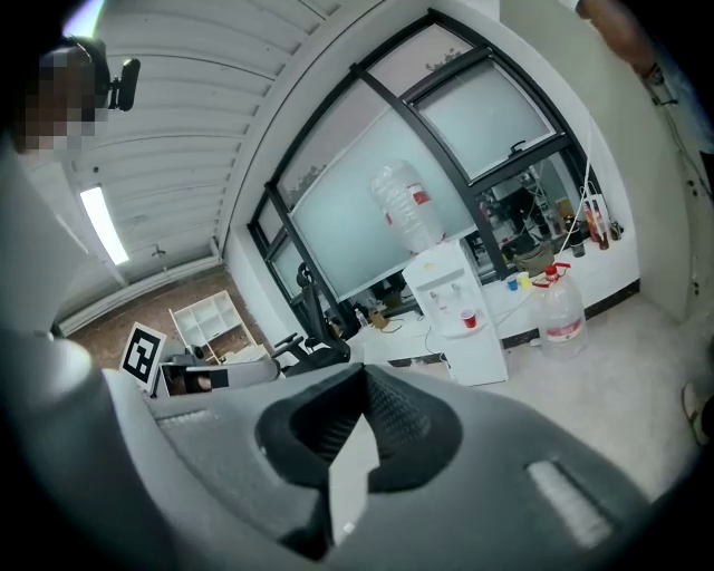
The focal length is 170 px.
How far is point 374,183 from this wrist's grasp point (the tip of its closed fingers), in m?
0.836

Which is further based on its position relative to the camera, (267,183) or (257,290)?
(257,290)

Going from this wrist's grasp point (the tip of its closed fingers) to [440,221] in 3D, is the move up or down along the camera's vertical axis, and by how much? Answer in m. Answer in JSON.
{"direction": "up", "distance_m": 0.348}

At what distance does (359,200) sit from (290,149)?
1136 millimetres

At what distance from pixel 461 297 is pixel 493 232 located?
811 millimetres

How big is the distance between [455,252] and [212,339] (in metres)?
3.418

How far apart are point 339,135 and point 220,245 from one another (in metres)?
2.828

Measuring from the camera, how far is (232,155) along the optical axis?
4.834ft

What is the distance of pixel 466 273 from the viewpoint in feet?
2.169

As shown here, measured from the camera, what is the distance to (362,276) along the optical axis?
1.759 m

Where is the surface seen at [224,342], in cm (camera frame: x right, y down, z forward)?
(-239.1, 107.6, 242.9)

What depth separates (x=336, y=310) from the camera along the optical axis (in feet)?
6.546

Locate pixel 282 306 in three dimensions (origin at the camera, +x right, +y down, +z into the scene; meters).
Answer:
(-1.183, 0.366, 2.451)

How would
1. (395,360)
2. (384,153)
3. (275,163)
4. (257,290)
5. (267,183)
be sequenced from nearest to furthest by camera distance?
(384,153) < (395,360) < (275,163) < (267,183) < (257,290)

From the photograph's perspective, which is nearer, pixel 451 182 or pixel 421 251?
pixel 421 251

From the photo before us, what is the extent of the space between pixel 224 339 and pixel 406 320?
10.097 ft

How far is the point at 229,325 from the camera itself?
248.7 cm

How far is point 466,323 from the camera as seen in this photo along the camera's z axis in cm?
71.4

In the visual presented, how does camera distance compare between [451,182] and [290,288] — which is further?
[290,288]

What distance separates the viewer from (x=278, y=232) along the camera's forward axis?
210.4 cm

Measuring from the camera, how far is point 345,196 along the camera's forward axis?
151.9 centimetres

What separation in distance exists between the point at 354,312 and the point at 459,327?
136.6 centimetres

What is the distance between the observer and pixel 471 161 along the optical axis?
2.967 feet

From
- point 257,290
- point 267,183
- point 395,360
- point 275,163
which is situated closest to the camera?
point 395,360

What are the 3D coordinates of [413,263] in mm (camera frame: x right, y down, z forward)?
(263, -91, 801)

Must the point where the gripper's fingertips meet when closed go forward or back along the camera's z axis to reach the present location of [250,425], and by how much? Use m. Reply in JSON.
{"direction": "back", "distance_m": 0.070}

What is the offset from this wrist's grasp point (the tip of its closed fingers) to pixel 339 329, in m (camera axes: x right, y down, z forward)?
(-0.231, 0.511, 1.855)
